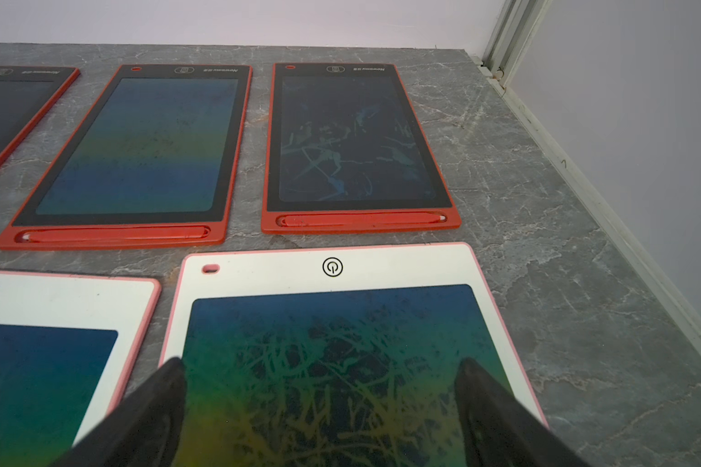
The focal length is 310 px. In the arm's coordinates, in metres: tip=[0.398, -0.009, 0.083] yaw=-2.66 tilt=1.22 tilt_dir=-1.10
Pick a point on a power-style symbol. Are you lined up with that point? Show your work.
Power-style symbol: pixel (331, 266)
Going straight down, the gripper lands at: (316, 424)
Offset right in the image ≈ 0.009 m
Offset up in the image ≈ 0.079 m
Image right, in the arm's axes = (cos(yaw), sin(yaw)) = (cos(-2.66), sin(-2.66)) = (-0.886, -0.463)
Image up, in the arm's axes = (-sin(yaw), cos(yaw)) = (0.463, -0.886)
Move = offset right × image right + offset up × image up = 0.009 × (-0.886, -0.463) + 0.079 × (0.463, -0.886) = (0.029, -0.074) m
Target = tip + move = (0.398, -0.009) + (0.029, -0.074) = (0.427, -0.083) m
Distance to move = √(0.029² + (-0.074)²) = 0.079 m
Lined up (within 0.02 m)? 0.079 ≥ 0.02, so no
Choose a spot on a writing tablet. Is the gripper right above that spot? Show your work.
Writing tablet: pixel (134, 187)
Going straight down, the gripper lands at: (316, 424)
Offset right in the image ≈ -0.140 m
Offset up in the image ≈ 0.140 m
Image right, in the arm's axes = (cos(yaw), sin(yaw)) = (cos(-2.66), sin(-2.66)) = (-0.886, -0.463)
Image up, in the arm's axes = (-sin(yaw), cos(yaw)) = (0.463, -0.886)
Move = offset right × image right + offset up × image up = -0.140 × (-0.886, -0.463) + 0.140 × (0.463, -0.886) = (0.189, -0.059) m
Target = tip + move = (0.398, -0.009) + (0.189, -0.059) = (0.587, -0.068) m
Distance to move = √(0.189² + (-0.059)²) = 0.198 m
Lined up (within 0.02 m)? 0.198 ≥ 0.02, so no
